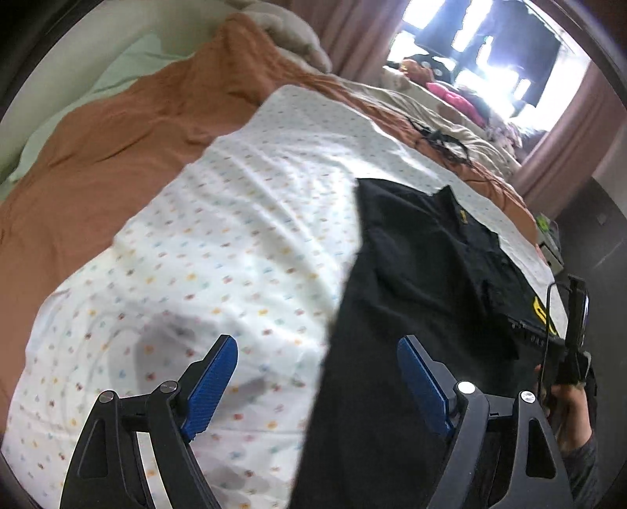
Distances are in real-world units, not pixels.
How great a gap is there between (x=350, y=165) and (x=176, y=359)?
0.487 meters

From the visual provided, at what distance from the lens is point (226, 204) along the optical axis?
313mm

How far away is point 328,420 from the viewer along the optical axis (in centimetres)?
18.4

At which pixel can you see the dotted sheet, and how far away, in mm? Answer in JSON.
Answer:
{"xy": [235, 254], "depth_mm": 270}

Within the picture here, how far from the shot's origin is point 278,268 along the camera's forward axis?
0.282 metres

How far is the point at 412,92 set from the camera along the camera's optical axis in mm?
1077

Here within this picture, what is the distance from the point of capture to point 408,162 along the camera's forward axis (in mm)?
566

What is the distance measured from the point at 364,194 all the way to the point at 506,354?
39.6cm

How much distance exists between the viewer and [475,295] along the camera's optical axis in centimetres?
33.0

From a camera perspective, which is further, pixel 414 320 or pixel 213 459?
pixel 414 320

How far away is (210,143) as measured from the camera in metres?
0.375

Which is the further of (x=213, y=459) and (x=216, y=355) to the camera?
(x=213, y=459)

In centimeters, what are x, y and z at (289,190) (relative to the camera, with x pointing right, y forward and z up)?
(-4.4, 37.7, 13.3)

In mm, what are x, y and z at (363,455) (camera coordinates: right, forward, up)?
(42, 170, -167)

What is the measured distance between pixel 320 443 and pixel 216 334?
13.7cm

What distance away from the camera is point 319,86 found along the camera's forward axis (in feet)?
1.775

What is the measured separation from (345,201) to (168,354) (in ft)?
1.182

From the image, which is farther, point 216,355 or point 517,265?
point 517,265
